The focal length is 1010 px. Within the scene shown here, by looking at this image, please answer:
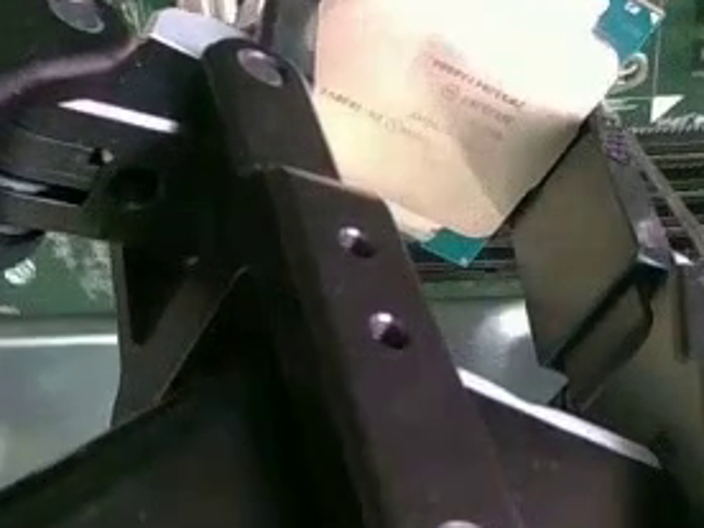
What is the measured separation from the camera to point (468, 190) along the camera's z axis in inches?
6.33

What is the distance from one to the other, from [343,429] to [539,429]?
0.028 m

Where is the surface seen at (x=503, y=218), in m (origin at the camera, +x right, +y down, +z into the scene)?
(0.025, -0.008, 0.164)

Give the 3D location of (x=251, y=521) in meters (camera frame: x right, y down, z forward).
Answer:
(-0.007, 0.017, 0.071)

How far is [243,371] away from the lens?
3.29 inches

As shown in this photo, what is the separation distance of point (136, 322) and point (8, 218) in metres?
0.018

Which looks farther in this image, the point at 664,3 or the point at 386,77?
the point at 664,3

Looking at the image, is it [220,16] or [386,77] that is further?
[220,16]

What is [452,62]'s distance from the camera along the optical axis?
146 mm

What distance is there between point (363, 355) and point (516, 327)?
177 millimetres

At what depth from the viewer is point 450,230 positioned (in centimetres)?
16.6

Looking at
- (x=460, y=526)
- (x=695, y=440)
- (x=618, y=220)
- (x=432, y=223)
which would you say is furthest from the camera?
(x=432, y=223)

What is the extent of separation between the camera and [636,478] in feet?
0.312

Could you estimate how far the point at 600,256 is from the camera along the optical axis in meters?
0.139

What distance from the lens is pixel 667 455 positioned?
102 mm

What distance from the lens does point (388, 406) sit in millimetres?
76

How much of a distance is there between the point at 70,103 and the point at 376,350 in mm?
43

